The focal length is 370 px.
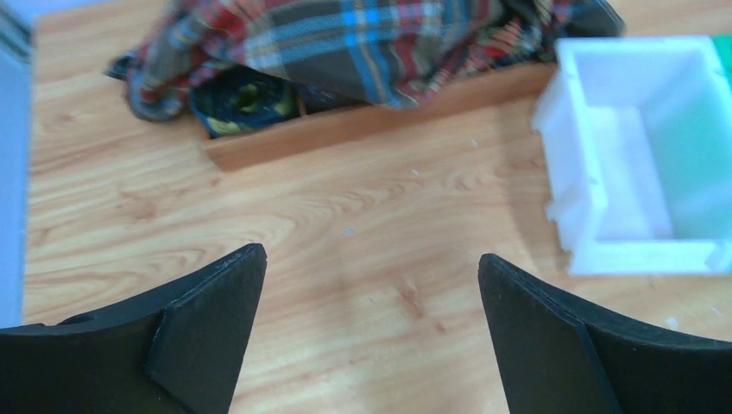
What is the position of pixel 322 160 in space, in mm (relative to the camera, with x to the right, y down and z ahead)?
(-48, -48, 355)

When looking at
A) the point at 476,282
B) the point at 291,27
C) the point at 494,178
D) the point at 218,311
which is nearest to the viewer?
the point at 218,311

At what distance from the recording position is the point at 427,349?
29.7cm

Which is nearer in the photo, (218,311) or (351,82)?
(218,311)

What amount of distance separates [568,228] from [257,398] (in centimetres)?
28.3

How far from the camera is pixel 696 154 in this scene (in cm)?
29.5

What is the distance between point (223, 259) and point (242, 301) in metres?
0.016

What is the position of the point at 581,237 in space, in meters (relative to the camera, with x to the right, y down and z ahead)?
(0.151, 0.019, 0.268)

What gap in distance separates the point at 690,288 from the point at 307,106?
355 mm

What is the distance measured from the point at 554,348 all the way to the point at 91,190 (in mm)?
413

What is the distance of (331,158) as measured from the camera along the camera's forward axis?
1.166 feet

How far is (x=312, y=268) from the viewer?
321 millimetres

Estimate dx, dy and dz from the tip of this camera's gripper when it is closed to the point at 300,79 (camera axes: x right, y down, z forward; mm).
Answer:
(-45, -101, 86)

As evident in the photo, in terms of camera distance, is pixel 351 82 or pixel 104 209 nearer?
pixel 351 82

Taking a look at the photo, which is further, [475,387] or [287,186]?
[287,186]

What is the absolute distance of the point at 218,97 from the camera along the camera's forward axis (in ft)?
1.025

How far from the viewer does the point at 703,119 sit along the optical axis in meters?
0.287

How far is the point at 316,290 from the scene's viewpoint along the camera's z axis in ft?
1.034

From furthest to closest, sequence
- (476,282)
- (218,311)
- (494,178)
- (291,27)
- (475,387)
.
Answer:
1. (494,178)
2. (476,282)
3. (475,387)
4. (291,27)
5. (218,311)

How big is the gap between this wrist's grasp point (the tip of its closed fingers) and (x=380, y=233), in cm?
18.1

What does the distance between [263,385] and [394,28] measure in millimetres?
279

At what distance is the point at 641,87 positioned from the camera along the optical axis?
0.335m

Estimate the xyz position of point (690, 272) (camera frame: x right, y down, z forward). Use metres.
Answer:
(0.268, 0.052, 0.310)

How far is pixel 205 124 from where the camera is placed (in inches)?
11.92

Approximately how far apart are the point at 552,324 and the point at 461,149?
283 millimetres

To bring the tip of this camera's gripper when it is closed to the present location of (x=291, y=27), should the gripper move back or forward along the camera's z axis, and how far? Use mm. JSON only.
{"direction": "forward", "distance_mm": 73}

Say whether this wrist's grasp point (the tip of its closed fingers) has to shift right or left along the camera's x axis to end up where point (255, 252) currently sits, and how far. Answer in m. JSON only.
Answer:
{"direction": "left", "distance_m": 0.044}
